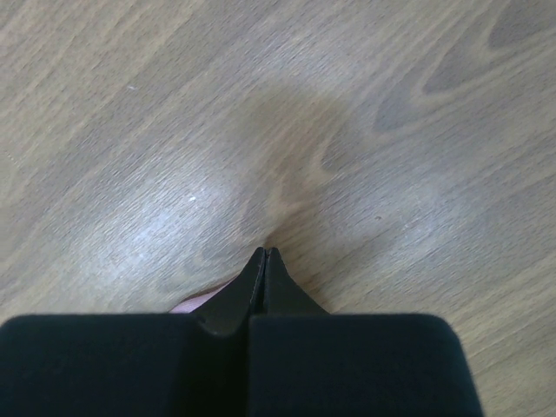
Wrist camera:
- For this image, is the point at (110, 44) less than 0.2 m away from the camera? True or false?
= True
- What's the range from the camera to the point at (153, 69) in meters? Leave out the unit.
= 0.137
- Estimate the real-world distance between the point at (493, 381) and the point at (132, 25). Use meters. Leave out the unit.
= 0.226
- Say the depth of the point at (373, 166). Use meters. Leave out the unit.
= 0.141
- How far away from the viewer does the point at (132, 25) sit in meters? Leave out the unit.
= 0.134
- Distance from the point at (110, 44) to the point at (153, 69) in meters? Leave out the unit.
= 0.019
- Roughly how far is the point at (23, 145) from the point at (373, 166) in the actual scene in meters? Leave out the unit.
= 0.152
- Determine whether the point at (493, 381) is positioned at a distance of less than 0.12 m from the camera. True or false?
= False
